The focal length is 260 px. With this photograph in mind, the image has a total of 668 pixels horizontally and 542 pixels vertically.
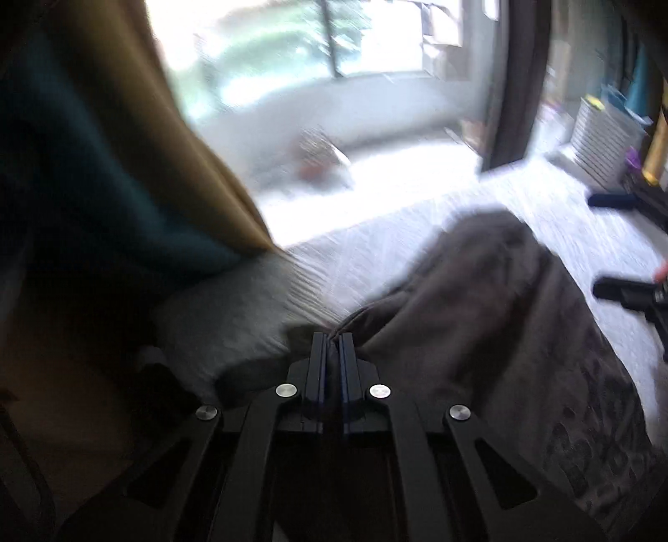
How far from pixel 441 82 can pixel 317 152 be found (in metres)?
1.173

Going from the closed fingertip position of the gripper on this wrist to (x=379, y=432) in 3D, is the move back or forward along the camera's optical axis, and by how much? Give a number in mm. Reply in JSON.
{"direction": "back", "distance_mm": 68}

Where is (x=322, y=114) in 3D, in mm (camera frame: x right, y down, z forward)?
(-61, -1033, 1404)

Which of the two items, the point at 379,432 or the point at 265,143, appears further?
the point at 265,143

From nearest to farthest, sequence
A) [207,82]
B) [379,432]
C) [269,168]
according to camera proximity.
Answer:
[379,432] < [207,82] < [269,168]

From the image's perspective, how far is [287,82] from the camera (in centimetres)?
124.6

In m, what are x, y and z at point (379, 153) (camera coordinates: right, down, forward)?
(0.314, -0.817, 1.548)

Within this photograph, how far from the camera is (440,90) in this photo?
1.451 meters

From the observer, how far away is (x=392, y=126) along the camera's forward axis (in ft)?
5.234

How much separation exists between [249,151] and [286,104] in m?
0.385

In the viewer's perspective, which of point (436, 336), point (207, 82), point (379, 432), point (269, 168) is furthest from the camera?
point (269, 168)

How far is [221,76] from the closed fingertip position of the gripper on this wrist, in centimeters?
168.2

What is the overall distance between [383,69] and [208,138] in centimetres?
125.9

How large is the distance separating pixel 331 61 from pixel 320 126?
47.9cm

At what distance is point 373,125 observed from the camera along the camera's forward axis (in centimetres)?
154.6

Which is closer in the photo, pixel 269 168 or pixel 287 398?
pixel 287 398

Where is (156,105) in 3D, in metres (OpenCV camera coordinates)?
(-0.093, -0.091, 0.089)

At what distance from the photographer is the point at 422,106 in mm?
1528

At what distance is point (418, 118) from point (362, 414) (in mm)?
2067

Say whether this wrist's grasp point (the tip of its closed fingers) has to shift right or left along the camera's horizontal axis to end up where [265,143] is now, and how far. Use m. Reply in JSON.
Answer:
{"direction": "left", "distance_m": 0.424}

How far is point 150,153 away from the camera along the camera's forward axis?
10.4cm

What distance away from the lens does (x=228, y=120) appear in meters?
1.269

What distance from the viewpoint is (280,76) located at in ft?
3.964

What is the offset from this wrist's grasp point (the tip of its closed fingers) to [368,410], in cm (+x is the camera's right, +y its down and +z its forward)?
(1.1, 0.6, -6.1)

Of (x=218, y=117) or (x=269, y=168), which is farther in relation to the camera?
(x=269, y=168)

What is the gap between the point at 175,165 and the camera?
0.401 feet

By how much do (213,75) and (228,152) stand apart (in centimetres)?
54.0
